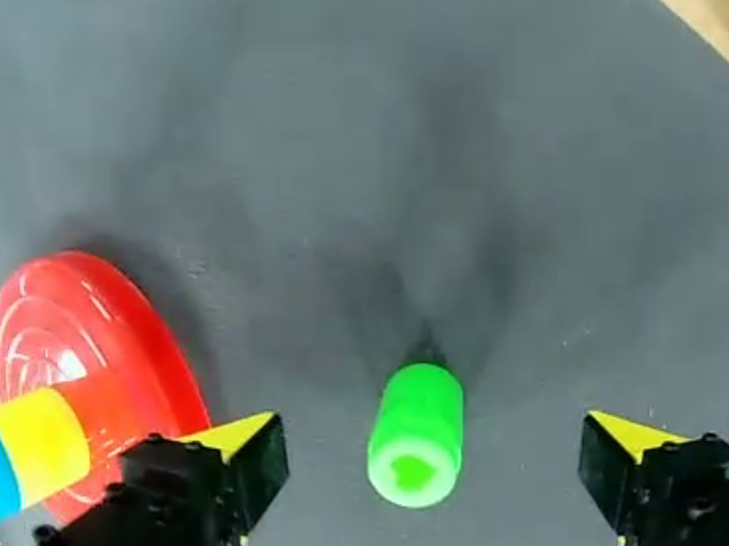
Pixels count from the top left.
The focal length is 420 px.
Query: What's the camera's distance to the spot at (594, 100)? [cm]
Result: Roughly 13 centimetres.
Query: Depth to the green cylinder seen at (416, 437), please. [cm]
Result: Roughly 9 centimetres.
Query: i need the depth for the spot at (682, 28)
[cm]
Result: Roughly 11 centimetres.
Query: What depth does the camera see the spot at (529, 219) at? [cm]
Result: Roughly 13 centimetres.
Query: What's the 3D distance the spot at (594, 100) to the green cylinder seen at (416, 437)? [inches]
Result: Roughly 5 inches.
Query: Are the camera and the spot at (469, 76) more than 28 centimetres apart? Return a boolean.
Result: False
